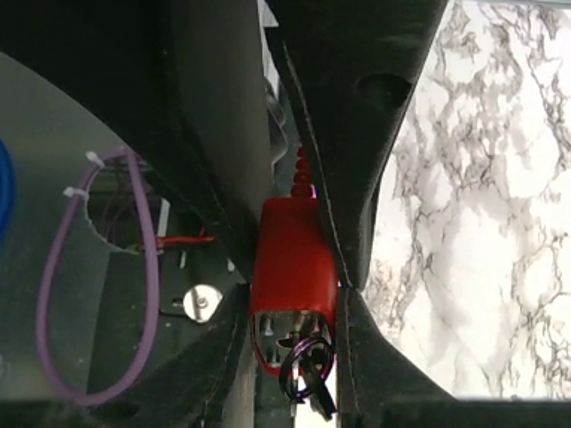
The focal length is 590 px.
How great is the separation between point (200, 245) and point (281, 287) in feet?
1.168

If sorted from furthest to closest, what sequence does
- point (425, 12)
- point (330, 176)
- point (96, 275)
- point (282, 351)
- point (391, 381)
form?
point (96, 275), point (282, 351), point (330, 176), point (391, 381), point (425, 12)

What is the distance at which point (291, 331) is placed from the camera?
0.407ft

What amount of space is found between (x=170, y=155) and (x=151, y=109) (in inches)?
0.55

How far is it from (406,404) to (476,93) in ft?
1.785

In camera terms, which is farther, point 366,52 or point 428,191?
point 428,191

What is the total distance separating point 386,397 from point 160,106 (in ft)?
0.182

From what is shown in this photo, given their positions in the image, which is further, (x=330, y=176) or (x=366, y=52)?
(x=330, y=176)

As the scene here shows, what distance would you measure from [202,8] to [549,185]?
0.465m

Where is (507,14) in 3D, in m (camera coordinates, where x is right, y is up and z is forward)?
(0.222, 0.200, 0.571)

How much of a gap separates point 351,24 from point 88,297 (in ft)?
1.420

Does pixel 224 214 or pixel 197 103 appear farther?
pixel 224 214

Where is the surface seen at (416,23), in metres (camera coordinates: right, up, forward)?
(0.015, 0.022, 0.066)

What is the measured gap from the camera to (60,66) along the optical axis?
0.083m

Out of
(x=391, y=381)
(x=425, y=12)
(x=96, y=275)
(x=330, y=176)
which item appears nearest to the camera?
(x=425, y=12)

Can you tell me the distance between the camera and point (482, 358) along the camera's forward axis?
443 millimetres

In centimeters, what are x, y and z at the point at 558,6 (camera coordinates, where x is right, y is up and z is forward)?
(27.8, 21.1, 57.8)

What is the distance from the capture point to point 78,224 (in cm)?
48.2

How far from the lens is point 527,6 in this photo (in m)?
0.575

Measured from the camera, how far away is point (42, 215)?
19.11 inches

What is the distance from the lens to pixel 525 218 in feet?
1.599

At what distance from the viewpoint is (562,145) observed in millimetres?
515

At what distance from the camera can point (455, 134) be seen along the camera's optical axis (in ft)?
1.700
